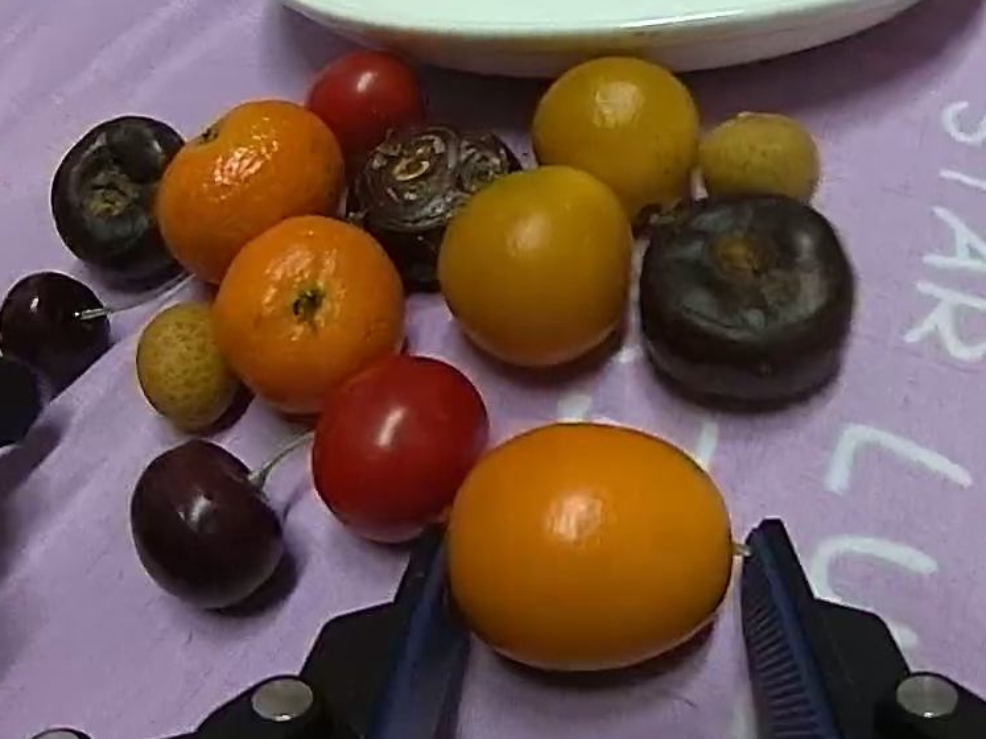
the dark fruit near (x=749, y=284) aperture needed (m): 0.037
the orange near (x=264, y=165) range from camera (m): 0.156
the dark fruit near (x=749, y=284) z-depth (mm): 139
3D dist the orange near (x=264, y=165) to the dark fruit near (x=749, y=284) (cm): 10.2
